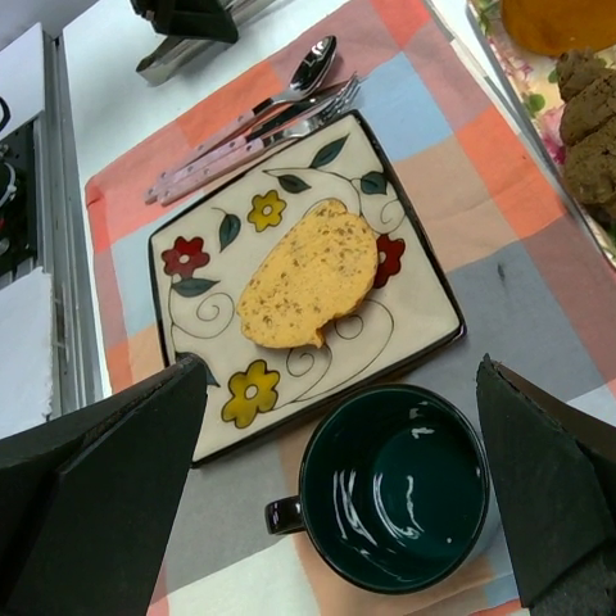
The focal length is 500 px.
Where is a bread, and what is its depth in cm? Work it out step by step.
Pixel: (315, 276)
Endpoints: (256, 343), (365, 221)
Size in the image = sqrt((365 - 256)**2 + (343 - 221)**2) = 164 px
Real size ~ 10.7 cm
Distance = focal length * real size / size in the image = 500 * 10.7 / 164 = 32.6 cm
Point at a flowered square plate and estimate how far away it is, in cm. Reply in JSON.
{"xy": [209, 250], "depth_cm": 41.1}
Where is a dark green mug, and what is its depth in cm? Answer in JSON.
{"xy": [394, 506], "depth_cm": 28.7}
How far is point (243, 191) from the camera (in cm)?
41.1
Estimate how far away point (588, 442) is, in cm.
8.8
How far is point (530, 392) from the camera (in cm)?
11.7
